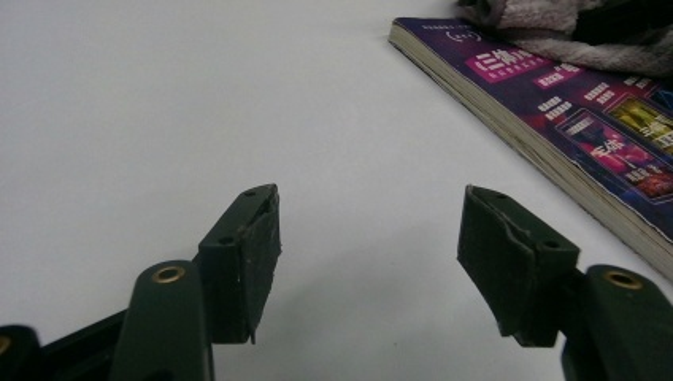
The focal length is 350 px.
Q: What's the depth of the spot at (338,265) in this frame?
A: The depth of the spot at (338,265) is 12.6 centimetres.
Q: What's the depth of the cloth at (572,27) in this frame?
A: The depth of the cloth at (572,27) is 24.4 centimetres.
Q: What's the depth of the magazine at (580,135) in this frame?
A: The depth of the magazine at (580,135) is 18.5 centimetres.
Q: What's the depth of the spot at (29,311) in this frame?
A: The depth of the spot at (29,311) is 10.3 centimetres.
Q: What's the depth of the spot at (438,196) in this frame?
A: The depth of the spot at (438,196) is 15.4 centimetres.
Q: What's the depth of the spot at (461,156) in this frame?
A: The depth of the spot at (461,156) is 17.4 centimetres.
